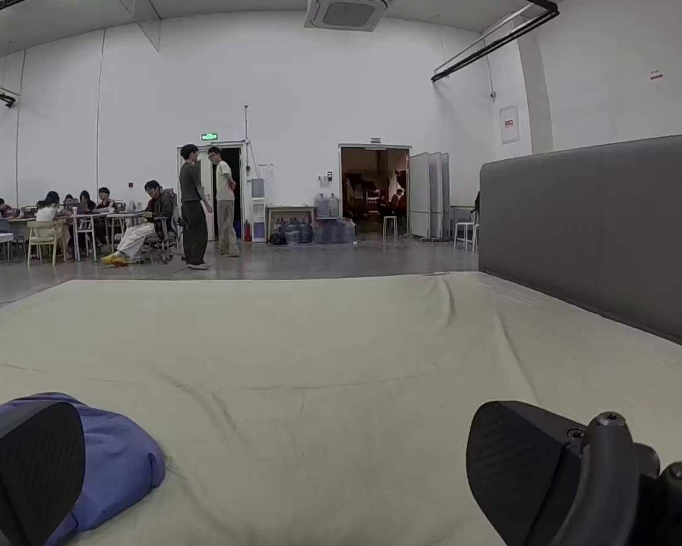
* **more distant of the surface at <92, 342> / the surface at <375, 286>:** the surface at <375, 286>
* **the surface at <172, 406> distance from viewpoint:** 0.50 m
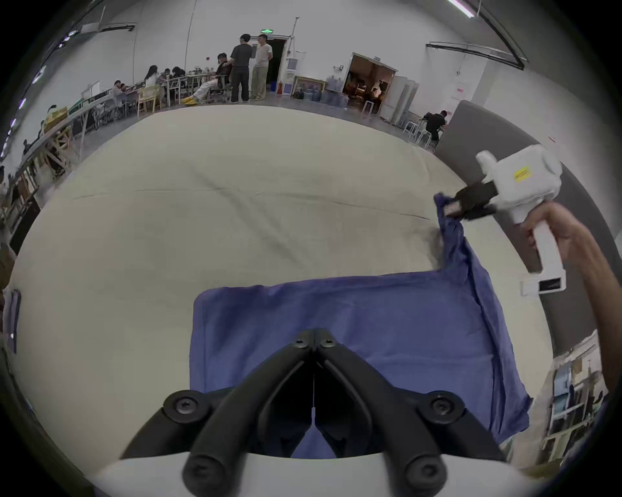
* **more distant of the surface at <459, 313> / the surface at <167, 190>:** the surface at <167, 190>
* **the surface at <221, 251> distance from viewpoint:** 0.23 m
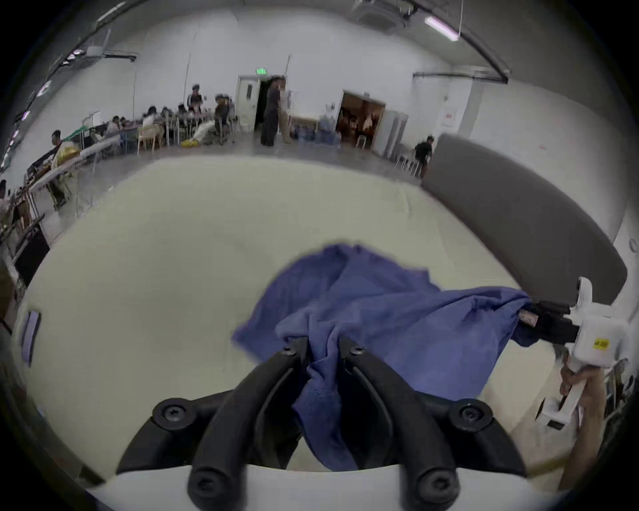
* **more distant of the surface at <468, 136> / the surface at <301, 242>:** the surface at <468, 136>
* **the surface at <389, 227> distance from viewpoint:** 0.65 m
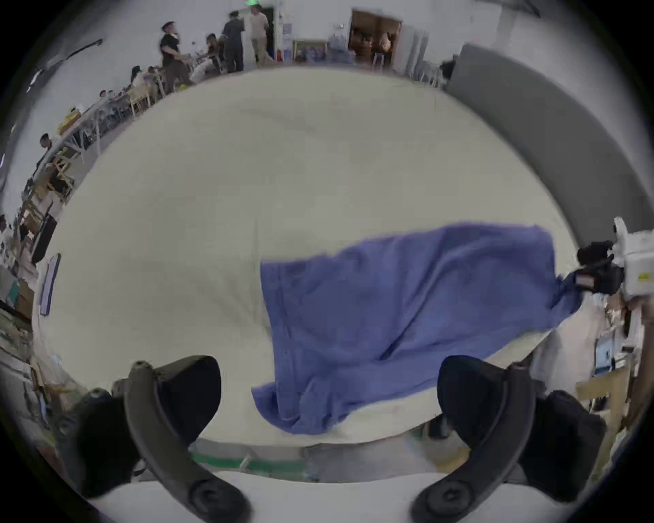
* **more distant of the surface at <249, 136> / the surface at <426, 197>:** the surface at <249, 136>
* **the surface at <395, 213> distance from viewpoint:** 0.26 m
